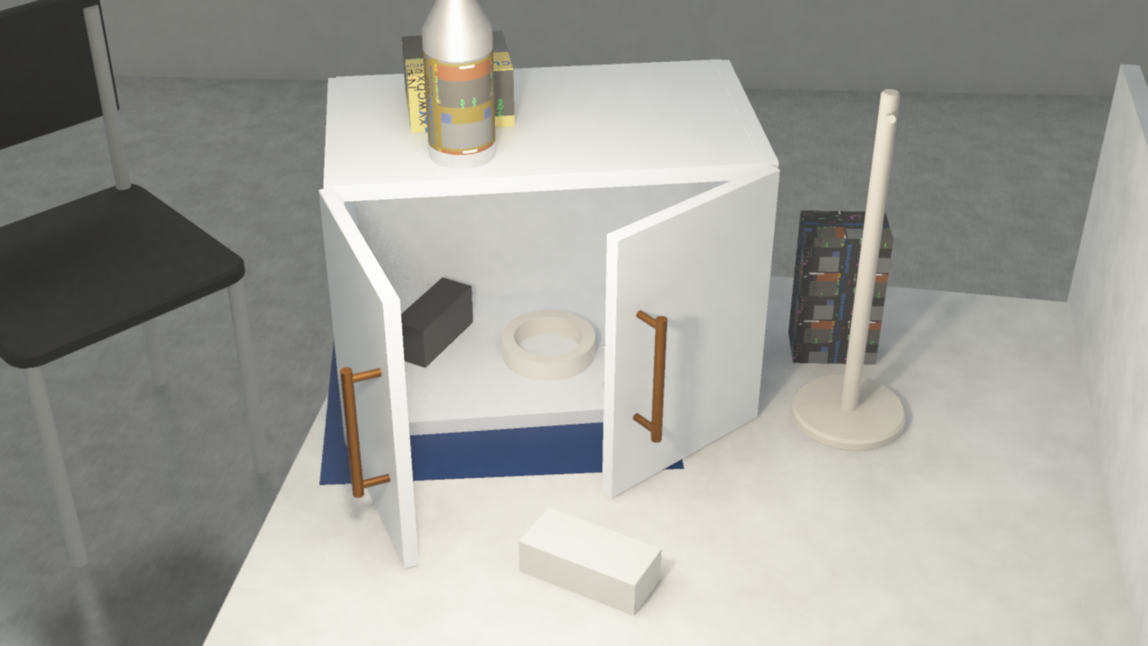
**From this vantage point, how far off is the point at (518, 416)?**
159 centimetres or so.

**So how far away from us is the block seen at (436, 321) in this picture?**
The block seen at (436, 321) sits about 165 centimetres away.

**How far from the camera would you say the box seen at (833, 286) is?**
Its depth is about 163 centimetres.

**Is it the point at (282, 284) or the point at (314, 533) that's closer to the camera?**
Pretty sure it's the point at (314, 533).

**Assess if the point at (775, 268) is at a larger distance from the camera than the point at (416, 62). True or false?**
True

